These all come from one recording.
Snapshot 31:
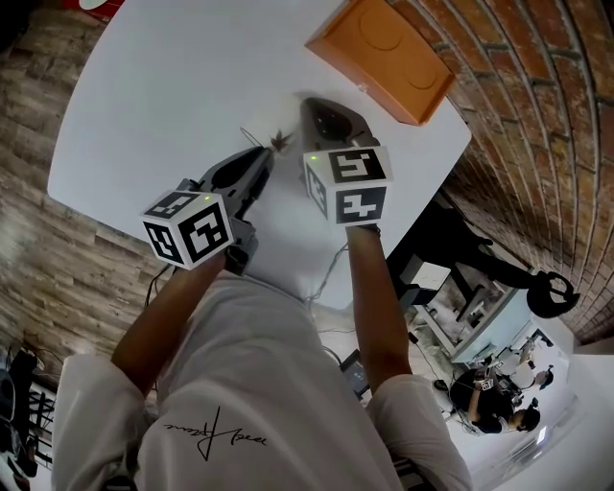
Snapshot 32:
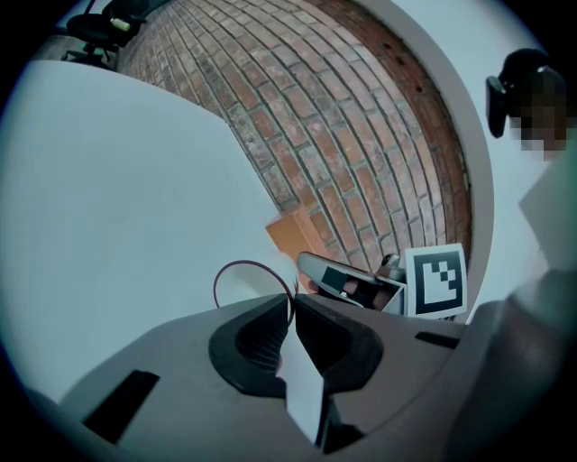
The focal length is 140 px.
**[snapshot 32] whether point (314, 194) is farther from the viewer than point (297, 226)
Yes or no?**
yes

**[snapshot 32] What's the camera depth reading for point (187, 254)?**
11.3 centimetres

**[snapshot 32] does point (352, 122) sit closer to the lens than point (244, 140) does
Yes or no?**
yes

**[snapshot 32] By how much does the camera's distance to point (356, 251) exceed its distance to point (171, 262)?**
31.6 centimetres

